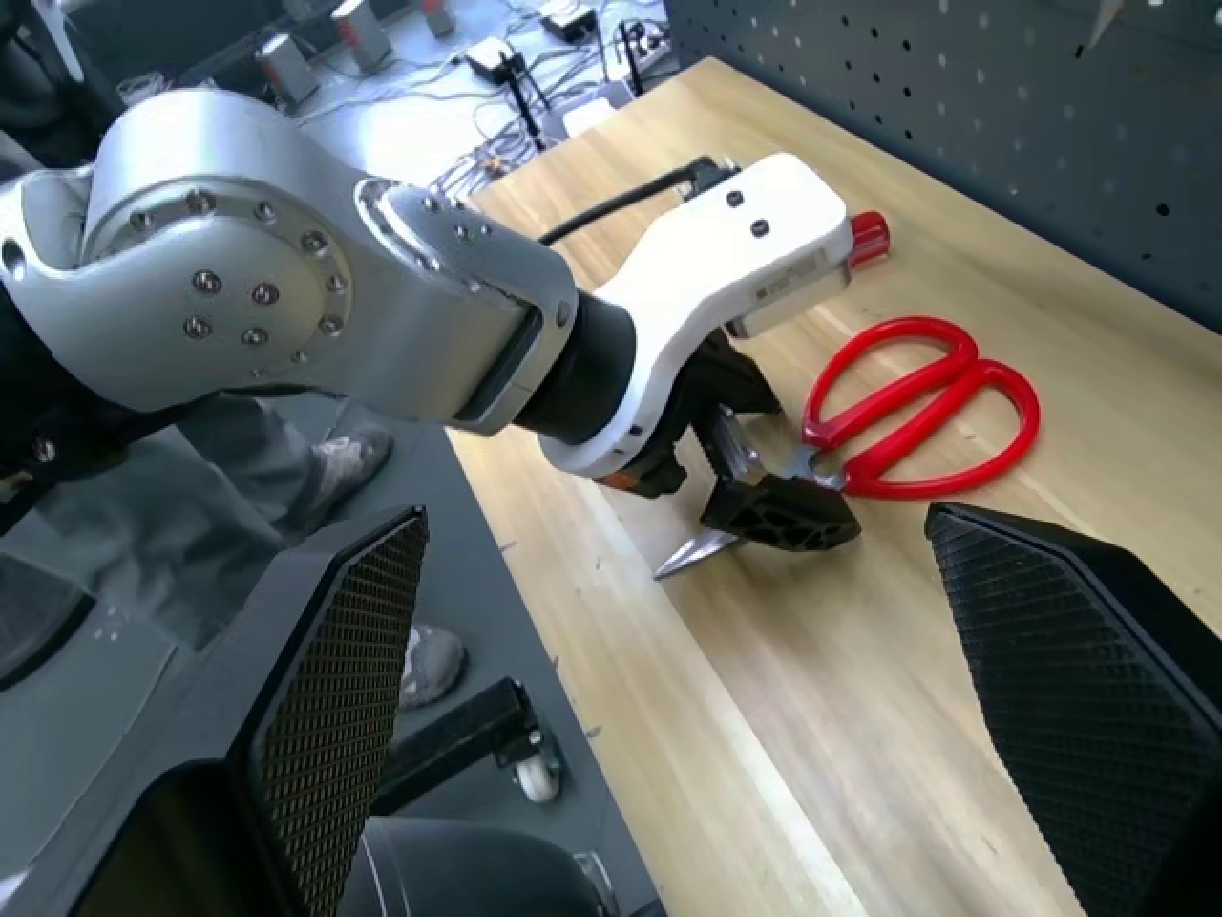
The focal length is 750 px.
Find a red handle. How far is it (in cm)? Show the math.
Position in the image: (825, 434)
Edges: (803, 415), (959, 326)
Span in pixels = √((959 - 803)² + (415 - 326)²) = 180 px
True span ≈ 7.5 cm
Distance = focal length · true span / span in pixels = 750 · 7.5 / 180 = 31.2 cm
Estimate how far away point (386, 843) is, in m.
0.338
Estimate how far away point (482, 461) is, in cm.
38.7
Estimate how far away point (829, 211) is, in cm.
22.2
